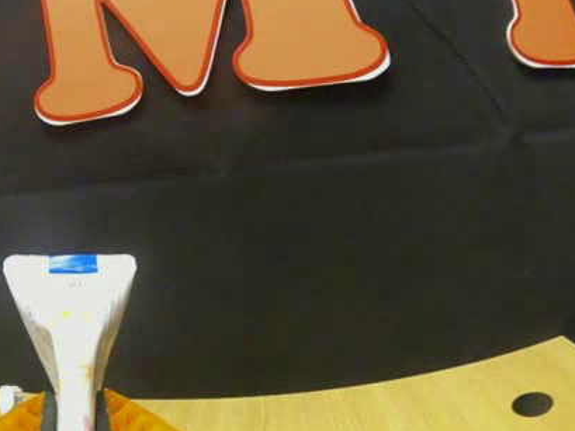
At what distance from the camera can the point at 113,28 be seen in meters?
0.385

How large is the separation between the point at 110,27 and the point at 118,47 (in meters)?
0.025

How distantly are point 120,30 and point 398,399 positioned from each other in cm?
53.9

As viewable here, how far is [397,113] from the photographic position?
0.420 meters

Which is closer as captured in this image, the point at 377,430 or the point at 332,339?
the point at 377,430

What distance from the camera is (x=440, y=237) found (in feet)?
1.500

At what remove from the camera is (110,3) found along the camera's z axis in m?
0.376

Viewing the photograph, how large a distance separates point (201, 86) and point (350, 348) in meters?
0.350

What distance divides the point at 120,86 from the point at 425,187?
12.68 inches

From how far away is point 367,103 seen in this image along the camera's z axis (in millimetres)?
416

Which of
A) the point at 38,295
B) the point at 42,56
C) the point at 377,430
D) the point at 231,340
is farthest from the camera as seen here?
the point at 231,340

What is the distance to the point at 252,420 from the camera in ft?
1.534

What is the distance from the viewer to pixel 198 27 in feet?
1.273

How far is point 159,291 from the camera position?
1.524ft

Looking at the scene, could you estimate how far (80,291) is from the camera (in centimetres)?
14.8

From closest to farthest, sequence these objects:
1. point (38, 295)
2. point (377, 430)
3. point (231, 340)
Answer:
point (38, 295)
point (377, 430)
point (231, 340)

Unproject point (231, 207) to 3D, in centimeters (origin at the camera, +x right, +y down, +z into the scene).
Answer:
(-5.5, -0.9, 44.0)

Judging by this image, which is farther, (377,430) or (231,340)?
(231,340)

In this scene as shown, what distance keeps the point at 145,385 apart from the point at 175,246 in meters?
0.214

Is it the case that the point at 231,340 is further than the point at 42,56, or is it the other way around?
the point at 231,340

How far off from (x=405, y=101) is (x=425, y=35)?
7.8 centimetres

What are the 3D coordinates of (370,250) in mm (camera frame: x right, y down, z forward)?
(88, 39, 458)

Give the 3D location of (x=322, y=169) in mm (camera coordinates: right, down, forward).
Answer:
(35, -48, 433)
